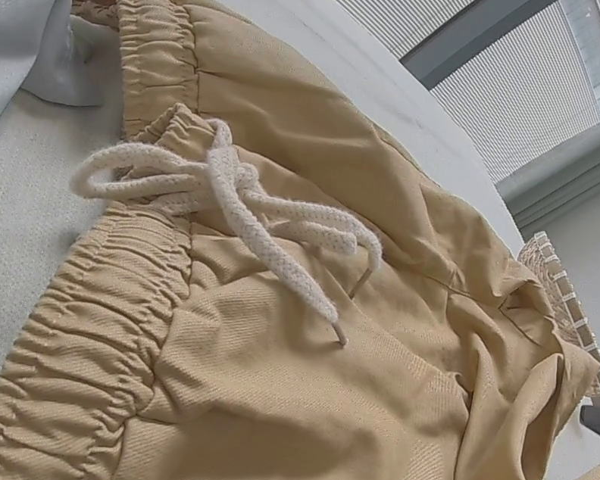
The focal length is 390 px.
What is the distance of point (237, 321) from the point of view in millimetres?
105

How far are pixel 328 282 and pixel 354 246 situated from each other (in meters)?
0.02

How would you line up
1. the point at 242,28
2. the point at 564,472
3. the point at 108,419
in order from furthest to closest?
the point at 564,472, the point at 242,28, the point at 108,419

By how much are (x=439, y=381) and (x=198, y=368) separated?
144 millimetres

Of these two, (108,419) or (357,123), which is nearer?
(108,419)

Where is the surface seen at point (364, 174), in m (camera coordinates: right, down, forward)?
(0.030, -0.031, 0.188)

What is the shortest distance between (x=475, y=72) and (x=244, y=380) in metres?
1.60

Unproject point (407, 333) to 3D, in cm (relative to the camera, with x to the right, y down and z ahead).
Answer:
(5.6, 4.7, 19.7)

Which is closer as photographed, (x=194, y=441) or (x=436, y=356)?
(x=194, y=441)

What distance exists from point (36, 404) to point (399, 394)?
0.14 metres

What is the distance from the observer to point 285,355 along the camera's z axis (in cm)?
11.6

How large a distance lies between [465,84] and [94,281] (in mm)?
1618

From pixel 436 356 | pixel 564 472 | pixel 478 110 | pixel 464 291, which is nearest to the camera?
pixel 436 356

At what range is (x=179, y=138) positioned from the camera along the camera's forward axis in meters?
0.14

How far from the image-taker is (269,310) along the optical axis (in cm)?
11.7

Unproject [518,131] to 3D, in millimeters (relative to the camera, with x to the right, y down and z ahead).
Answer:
(923, -520, 1624)

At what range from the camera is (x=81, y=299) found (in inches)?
3.34

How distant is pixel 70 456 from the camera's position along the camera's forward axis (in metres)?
0.06

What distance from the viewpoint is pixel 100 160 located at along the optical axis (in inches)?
4.63

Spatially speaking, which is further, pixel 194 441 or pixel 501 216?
pixel 501 216

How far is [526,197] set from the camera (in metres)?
1.77

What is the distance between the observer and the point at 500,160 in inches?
68.27

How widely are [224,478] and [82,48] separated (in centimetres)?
19.1
